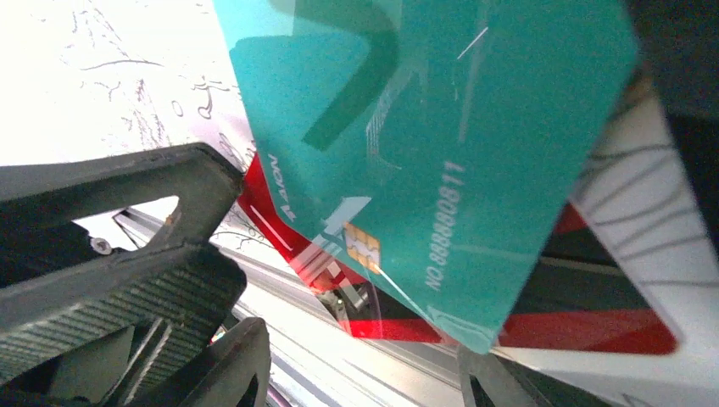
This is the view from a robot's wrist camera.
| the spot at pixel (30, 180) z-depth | 8.4 cm. |
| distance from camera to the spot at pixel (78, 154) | 29.7 cm. |
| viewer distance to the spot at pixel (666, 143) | 2.7 cm. |
